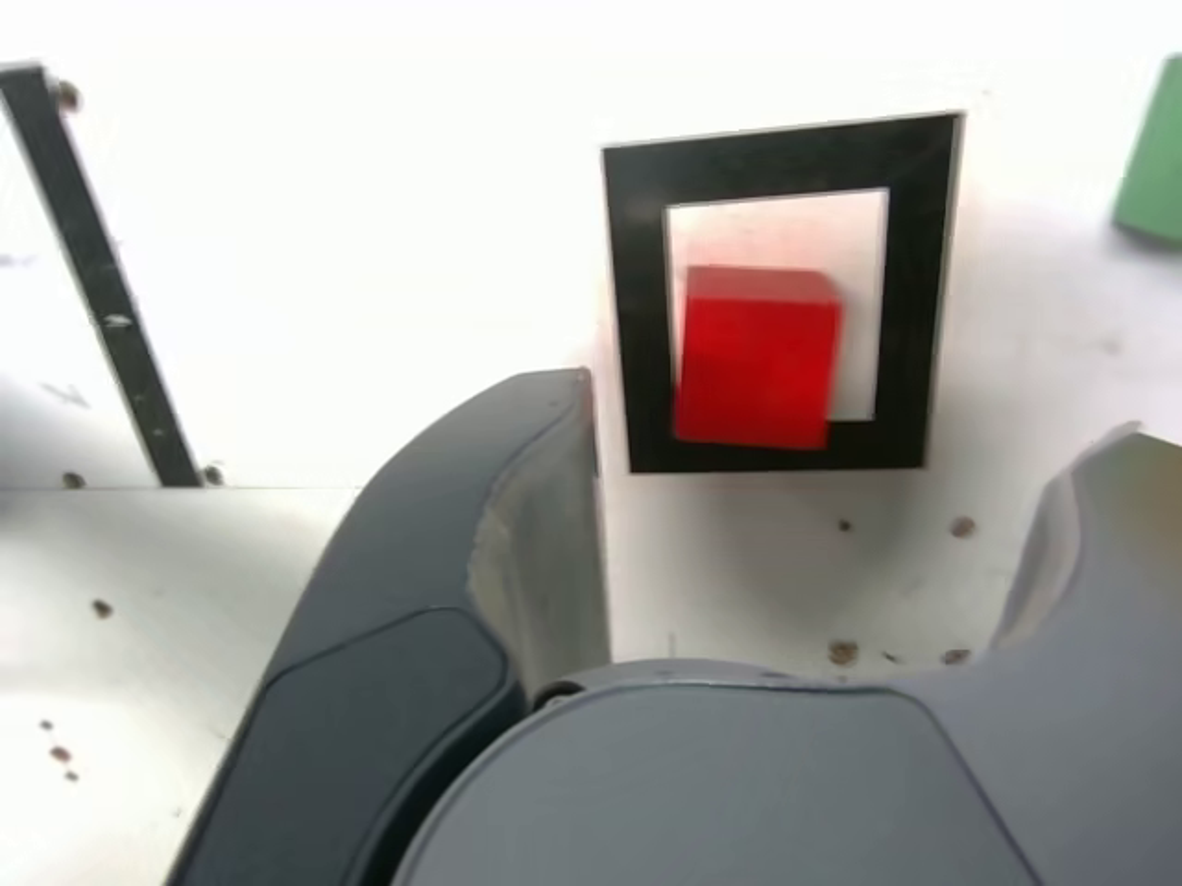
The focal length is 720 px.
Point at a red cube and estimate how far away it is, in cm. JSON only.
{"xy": [761, 323], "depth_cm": 18.1}
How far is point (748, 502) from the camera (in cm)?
24.9
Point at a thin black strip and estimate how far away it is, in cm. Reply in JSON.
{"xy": [43, 137], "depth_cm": 23.2}
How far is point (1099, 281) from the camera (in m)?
0.202
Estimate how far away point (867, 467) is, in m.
0.237
